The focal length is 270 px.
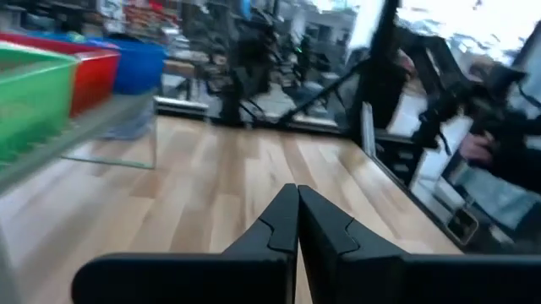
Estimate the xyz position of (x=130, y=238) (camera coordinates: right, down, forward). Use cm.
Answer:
(-15.1, 9.0, 29.0)

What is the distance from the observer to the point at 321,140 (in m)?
0.623

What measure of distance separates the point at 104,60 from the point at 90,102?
5.1cm

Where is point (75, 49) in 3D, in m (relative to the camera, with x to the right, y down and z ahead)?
(-0.245, -0.131, 0.338)

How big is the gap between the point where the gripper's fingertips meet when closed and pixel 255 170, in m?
0.352

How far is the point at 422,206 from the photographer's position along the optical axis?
1.443 ft

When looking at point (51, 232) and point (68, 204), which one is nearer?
point (51, 232)

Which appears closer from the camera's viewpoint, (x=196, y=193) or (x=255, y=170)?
(x=196, y=193)

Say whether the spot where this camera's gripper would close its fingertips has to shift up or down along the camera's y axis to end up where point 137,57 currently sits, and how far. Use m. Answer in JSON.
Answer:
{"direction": "up", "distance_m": 0.153}

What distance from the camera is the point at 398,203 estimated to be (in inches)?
17.14

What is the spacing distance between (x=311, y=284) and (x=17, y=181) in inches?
8.60

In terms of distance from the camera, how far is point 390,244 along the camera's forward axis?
0.064m

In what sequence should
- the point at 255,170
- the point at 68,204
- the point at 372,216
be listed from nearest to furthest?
the point at 68,204 → the point at 372,216 → the point at 255,170

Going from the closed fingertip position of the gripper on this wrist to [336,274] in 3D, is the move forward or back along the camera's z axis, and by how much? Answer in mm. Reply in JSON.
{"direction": "back", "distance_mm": 48}

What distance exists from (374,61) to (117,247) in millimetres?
722

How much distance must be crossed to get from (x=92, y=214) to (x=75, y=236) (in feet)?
0.111

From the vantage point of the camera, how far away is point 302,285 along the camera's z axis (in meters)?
0.273

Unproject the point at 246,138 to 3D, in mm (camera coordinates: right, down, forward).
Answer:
(-54, -31, 568)

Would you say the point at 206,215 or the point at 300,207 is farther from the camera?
the point at 206,215

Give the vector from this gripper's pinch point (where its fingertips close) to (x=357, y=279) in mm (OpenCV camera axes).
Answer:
(6, 4, -59)

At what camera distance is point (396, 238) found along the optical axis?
1.170ft

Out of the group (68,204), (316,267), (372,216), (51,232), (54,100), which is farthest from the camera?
(372,216)

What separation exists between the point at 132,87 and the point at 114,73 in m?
0.041

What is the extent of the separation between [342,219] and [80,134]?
278 mm

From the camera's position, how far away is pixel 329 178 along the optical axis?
47.3 centimetres

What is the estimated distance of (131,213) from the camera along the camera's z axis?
324mm

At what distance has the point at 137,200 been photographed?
34.6cm
